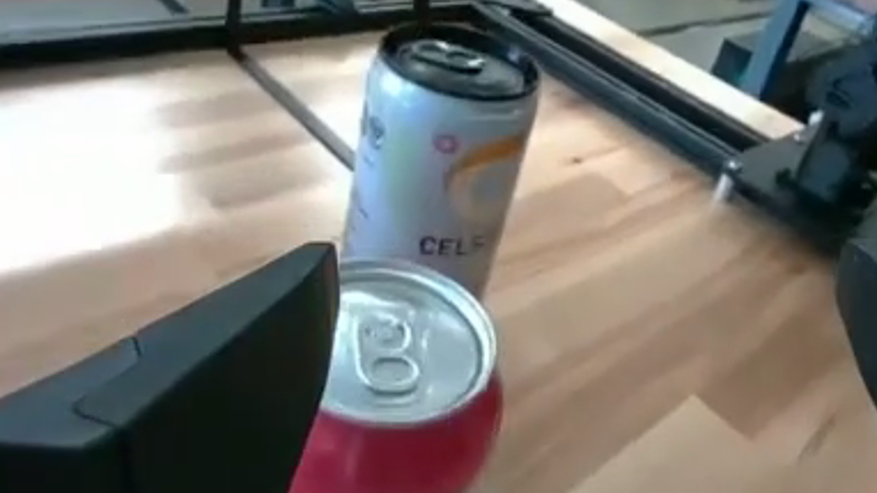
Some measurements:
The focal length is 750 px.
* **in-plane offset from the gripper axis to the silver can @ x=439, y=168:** left 0.04 meters / down 0.03 meters
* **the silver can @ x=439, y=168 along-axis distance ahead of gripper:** 0.12 meters
